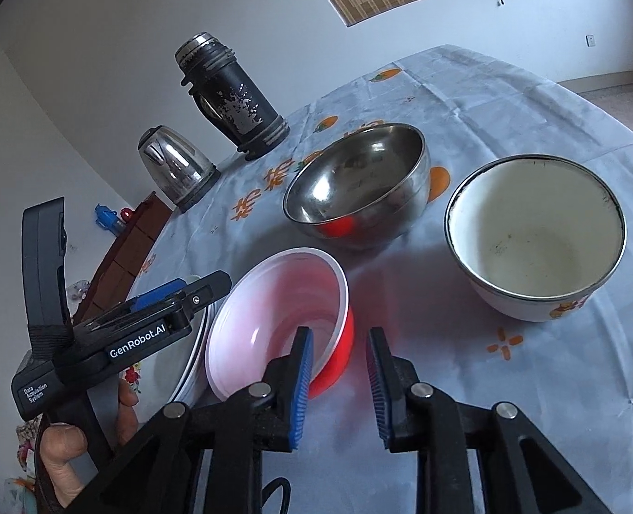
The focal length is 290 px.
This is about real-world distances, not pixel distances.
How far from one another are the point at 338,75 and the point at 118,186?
2.332 metres

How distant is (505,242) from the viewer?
16.5 cm

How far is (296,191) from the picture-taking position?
0.257m

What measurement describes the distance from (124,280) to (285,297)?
225.1cm

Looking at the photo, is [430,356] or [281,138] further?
[281,138]

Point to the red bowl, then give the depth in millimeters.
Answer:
(283, 318), 229 millimeters

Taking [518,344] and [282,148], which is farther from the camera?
[282,148]

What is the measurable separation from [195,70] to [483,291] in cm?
63.9

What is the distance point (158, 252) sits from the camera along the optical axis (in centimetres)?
64.8

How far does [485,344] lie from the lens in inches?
5.33

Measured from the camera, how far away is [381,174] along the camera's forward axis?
238 millimetres

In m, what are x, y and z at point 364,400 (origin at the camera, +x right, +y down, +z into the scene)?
(0.028, 0.089, 0.157)

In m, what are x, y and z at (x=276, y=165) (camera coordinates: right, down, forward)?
(-0.077, -0.170, 0.510)

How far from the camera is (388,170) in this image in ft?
0.762

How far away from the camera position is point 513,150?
20.8cm

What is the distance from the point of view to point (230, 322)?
0.211 meters

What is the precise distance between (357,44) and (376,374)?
1883 mm

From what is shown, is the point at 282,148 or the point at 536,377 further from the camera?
the point at 282,148
